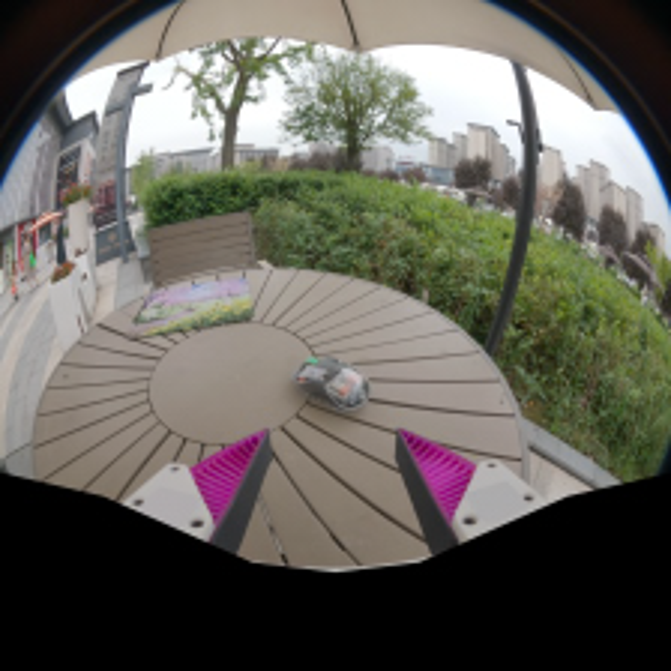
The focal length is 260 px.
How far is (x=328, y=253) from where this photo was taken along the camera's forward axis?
7.999ft

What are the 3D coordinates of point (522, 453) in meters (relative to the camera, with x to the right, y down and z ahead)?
(0.230, 0.147, 0.233)

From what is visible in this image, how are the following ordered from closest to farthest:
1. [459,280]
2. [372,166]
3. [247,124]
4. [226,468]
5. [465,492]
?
[465,492]
[226,468]
[459,280]
[247,124]
[372,166]

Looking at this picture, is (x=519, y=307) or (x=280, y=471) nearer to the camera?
(x=280, y=471)

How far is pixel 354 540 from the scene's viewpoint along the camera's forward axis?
0.171 m

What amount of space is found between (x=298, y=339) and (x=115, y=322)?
430 mm

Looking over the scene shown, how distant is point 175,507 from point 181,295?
589mm

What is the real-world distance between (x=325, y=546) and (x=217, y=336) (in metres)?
0.359

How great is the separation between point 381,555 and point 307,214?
267.2 cm

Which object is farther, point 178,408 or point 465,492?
point 178,408

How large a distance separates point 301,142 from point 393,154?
7.710 ft

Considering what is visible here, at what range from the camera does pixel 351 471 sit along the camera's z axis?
23.5 cm

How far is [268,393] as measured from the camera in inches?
12.52

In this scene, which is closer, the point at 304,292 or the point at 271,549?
the point at 271,549

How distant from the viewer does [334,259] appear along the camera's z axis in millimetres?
2344

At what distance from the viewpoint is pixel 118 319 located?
0.432m

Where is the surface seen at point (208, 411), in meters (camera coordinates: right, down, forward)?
(-0.154, 0.094, 0.281)

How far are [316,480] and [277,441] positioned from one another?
0.062 meters

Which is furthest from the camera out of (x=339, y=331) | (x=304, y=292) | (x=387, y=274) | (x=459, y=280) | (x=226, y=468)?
(x=387, y=274)

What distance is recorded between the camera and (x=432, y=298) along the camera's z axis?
1.707m

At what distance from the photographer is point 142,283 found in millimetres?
2546

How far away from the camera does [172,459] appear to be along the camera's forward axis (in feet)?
0.708

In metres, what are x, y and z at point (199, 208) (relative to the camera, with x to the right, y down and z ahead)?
(-1.847, -1.709, 2.890)
